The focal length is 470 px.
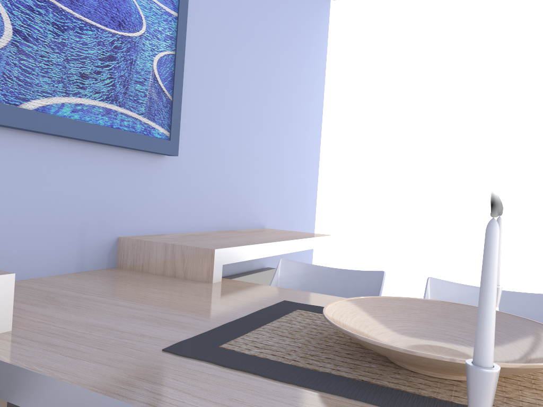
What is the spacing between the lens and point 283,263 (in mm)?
1950

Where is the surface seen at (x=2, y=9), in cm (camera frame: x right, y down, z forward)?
(-76, -55, 133)

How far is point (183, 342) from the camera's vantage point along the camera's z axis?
987mm

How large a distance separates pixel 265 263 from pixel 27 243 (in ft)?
5.73

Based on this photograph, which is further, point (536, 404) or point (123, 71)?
point (123, 71)

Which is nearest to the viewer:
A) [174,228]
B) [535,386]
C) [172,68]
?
[535,386]

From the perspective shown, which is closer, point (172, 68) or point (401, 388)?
point (401, 388)

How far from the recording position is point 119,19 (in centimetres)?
172

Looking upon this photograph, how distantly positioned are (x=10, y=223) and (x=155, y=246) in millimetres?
507

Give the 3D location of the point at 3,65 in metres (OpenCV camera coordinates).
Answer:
(-0.77, -0.39, 1.34)

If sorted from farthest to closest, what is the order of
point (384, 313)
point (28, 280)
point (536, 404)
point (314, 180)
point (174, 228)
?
point (314, 180)
point (174, 228)
point (28, 280)
point (384, 313)
point (536, 404)

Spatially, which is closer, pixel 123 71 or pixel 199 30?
pixel 123 71

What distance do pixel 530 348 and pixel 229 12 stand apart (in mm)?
2157

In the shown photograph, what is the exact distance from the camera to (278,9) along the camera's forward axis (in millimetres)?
3003

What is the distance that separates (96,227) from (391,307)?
115 cm

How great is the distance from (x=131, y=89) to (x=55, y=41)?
0.35 m

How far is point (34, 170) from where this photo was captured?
1.53 meters

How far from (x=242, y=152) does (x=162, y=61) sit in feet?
2.84

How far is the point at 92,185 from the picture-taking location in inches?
68.9

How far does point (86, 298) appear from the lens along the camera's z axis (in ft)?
4.37

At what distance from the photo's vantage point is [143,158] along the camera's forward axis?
199 cm

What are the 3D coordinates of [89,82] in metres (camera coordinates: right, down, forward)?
(-0.63, -0.42, 1.62)

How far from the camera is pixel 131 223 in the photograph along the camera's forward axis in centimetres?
195
